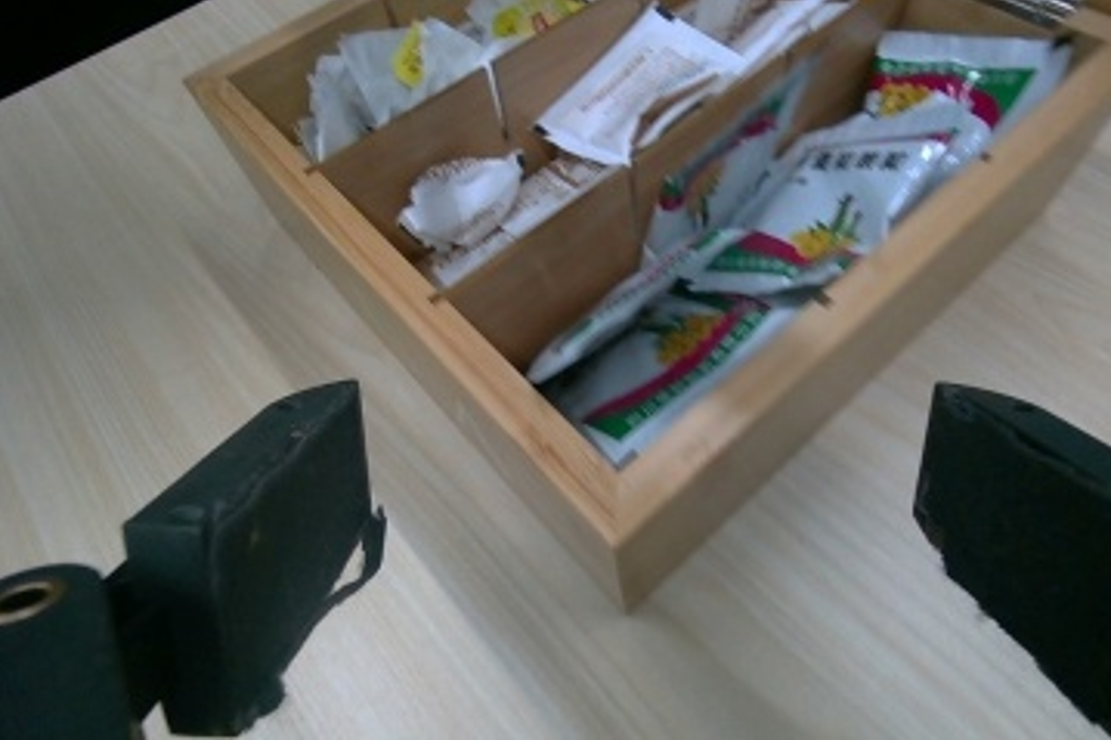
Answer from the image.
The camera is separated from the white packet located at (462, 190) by 23 cm.
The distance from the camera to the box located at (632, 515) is 14 cm.
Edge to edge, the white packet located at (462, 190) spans 4 cm.
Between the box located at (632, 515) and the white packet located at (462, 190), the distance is 14 cm.
